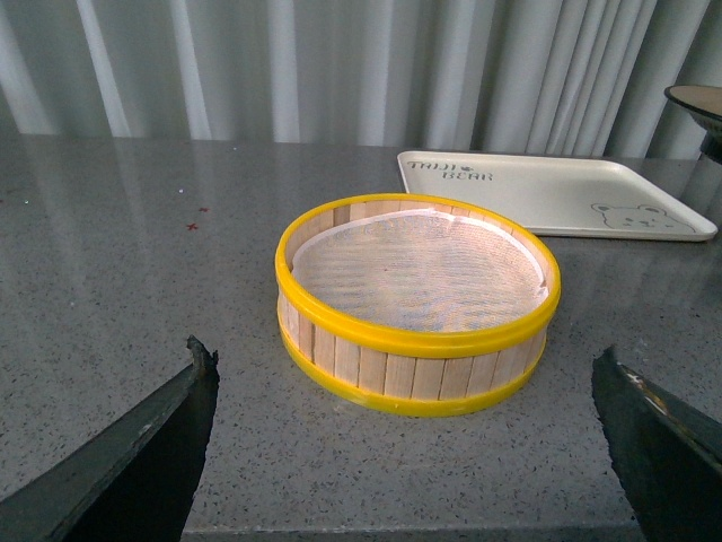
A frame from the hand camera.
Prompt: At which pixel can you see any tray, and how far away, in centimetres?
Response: (552, 192), 66.2 cm

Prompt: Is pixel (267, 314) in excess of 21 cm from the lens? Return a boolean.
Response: True

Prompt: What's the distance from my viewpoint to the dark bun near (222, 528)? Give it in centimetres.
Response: I'd need a view that shows the dark bun, and this one doesn't.

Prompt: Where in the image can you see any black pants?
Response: I'd need a view that shows the black pants, and this one doesn't.

